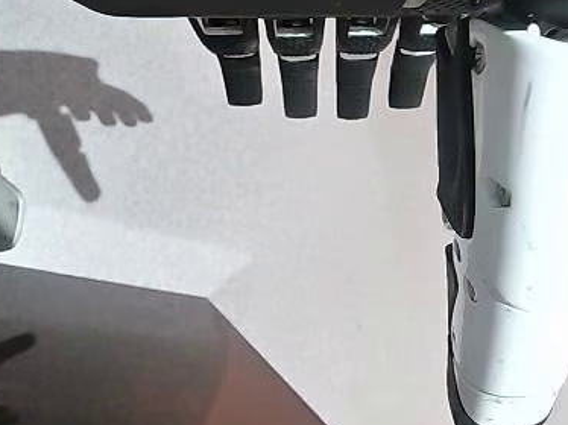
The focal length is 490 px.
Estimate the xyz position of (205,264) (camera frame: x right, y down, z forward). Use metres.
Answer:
(-0.103, 0.067, 0.688)

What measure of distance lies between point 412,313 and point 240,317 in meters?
0.39

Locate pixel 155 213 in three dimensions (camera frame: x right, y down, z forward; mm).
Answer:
(-158, -1, 637)

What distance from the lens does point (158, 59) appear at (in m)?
0.61

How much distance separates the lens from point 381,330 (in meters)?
0.92

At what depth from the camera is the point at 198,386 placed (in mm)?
436

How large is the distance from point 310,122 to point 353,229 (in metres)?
0.21

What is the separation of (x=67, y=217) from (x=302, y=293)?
0.37m

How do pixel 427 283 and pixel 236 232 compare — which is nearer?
pixel 236 232

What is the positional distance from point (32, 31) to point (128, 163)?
6.84 inches

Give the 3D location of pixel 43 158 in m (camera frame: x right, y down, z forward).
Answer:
(-0.257, -0.060, 0.555)

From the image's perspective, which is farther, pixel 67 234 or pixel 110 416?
pixel 67 234

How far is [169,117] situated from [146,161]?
0.205 ft

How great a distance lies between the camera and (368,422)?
0.92 m

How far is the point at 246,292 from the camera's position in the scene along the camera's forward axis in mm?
734

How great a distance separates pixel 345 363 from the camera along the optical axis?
34.31 inches

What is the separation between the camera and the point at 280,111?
737 millimetres

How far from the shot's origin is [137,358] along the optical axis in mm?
444

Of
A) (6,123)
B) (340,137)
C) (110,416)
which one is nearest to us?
(110,416)

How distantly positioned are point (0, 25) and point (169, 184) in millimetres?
249

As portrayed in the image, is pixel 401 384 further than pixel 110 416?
Yes

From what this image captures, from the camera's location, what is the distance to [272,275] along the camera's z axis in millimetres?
759

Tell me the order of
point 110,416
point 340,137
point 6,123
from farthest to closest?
point 340,137 > point 6,123 > point 110,416
